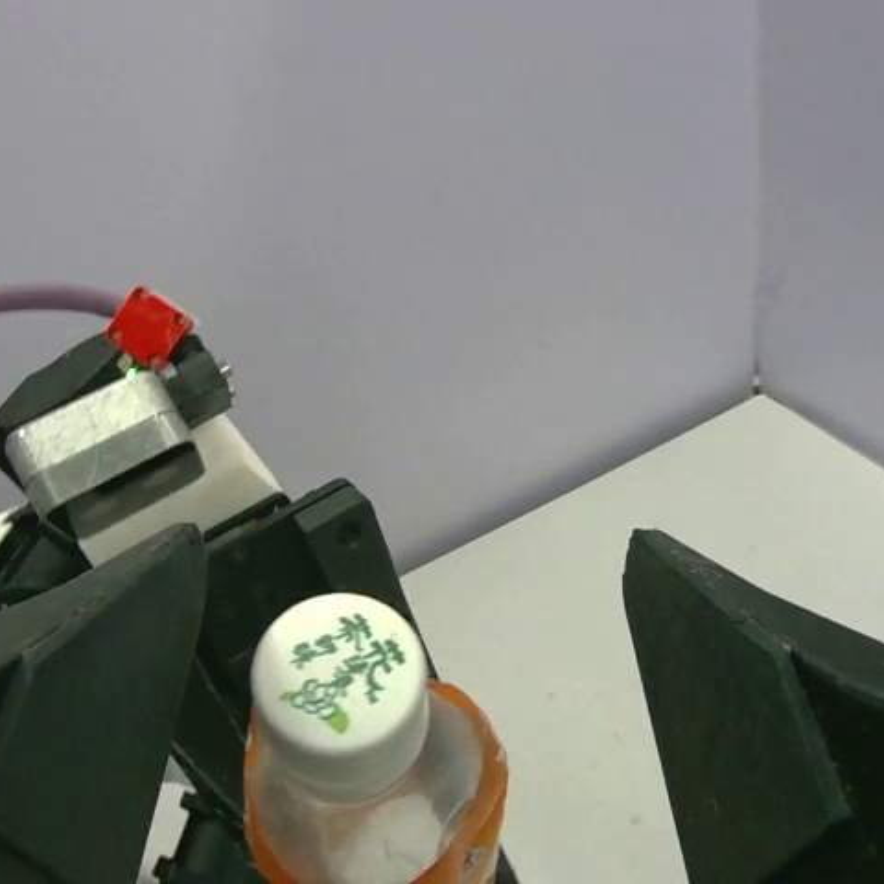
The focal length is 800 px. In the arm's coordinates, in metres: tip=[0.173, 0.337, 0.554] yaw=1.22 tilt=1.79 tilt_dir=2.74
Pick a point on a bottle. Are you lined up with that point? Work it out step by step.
Bottle: pixel (378, 772)
Going straight down, the gripper lands: below the image
Error right in the image: about -0.009 m
Error up in the image: about -0.036 m (measured in the arm's xy plane; from this camera angle, the point appears above the landing spot)
Image right, in the arm's axes = (cos(yaw), sin(yaw)) = (cos(1.22), sin(1.22)) = (0.344, 0.939)
Image up, in the arm's axes = (-sin(yaw), cos(yaw)) = (-0.939, 0.344)
Move = error right * image right + error up * image up = -0.009 * (0.344, 0.939) + (-0.036) * (-0.939, 0.344) = (0.031, -0.021) m
New position = tip + move = (0.173, 0.337) + (0.031, -0.021) = (0.204, 0.316) m
Length of the move = sqrt(0.031^2 + (-0.021)^2) = 0.037 m
Lined up (within 0.02 m)? 0.037 >= 0.02, so no
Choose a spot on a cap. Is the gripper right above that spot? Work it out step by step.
Cap: pixel (339, 667)
Going straight down, the gripper lands: below the image
Error right in the image: about -0.013 m
Error up in the image: about -0.024 m (measured in the arm's xy plane; from this camera angle, the point appears above the landing spot)
Image right, in the arm's axes = (cos(yaw), sin(yaw)) = (cos(1.22), sin(1.22)) = (0.344, 0.939)
Image up, in the arm's axes = (-sin(yaw), cos(yaw)) = (-0.939, 0.344)
Move = error right * image right + error up * image up = -0.013 * (0.344, 0.939) + (-0.024) * (-0.939, 0.344) = (0.018, -0.020) m
New position = tip + move = (0.173, 0.337) + (0.018, -0.020) = (0.191, 0.317) m
Length of the move = sqrt(0.018^2 + (-0.020)^2) = 0.027 m
Lined up (within 0.02 m)? 0.027 >= 0.02, so no
